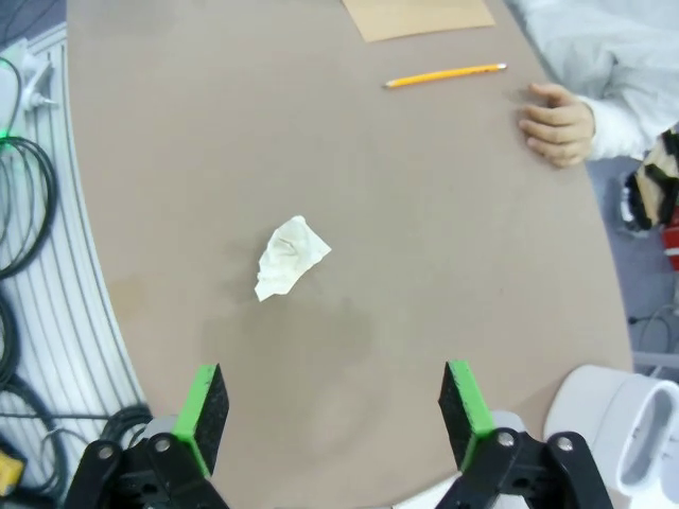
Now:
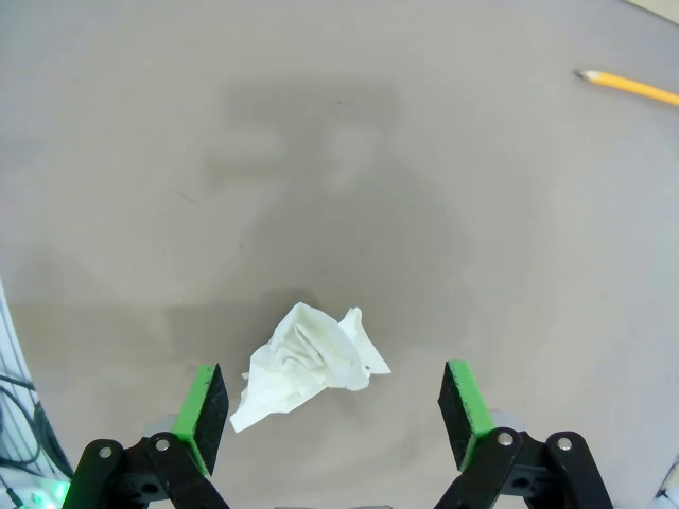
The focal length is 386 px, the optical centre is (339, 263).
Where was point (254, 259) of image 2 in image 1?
[250, 216]
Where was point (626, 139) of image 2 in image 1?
[427, 107]
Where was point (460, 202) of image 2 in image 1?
[340, 165]
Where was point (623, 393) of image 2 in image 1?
[513, 254]
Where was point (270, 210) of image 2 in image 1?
[252, 192]
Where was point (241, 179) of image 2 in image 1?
[235, 181]
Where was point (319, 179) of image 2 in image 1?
[271, 172]
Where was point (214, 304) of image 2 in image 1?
[235, 245]
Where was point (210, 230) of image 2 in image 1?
[226, 208]
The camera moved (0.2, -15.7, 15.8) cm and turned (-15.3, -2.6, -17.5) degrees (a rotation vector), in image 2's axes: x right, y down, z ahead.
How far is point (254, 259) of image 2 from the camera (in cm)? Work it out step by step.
In image 1: (250, 216)
Lens distortion: small
With the camera's turn undone = (250, 216) rotated by (15.3, 2.6, 17.5) degrees = (298, 83)
Disparity in y = 83 − 259 = -176 px
Pixels from centre = 83 − 263 = -180 px
Depth = (focal length × move down − pixels from centre × move ahead) ÷ disparity = (386 × (-15.7) − (-180) × 15.8) ÷ (-176) = (-6060.2 − (-2844)) ÷ (-176) = -3216.2 ÷ (-176) = 18.3 cm
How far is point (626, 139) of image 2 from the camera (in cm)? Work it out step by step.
In image 1: (427, 107)
Lens distortion: too large to triangulate
Depth ≈ 18.2 cm
